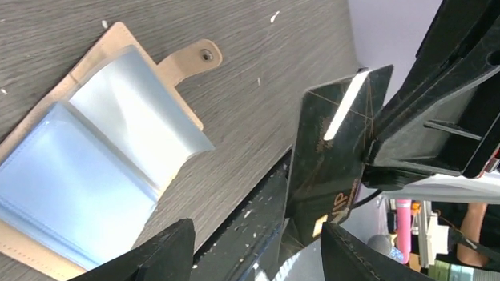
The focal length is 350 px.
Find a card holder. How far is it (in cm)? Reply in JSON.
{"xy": [62, 190], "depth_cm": 20.0}
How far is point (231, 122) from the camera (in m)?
0.345
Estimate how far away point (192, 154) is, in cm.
28.9
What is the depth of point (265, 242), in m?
0.402
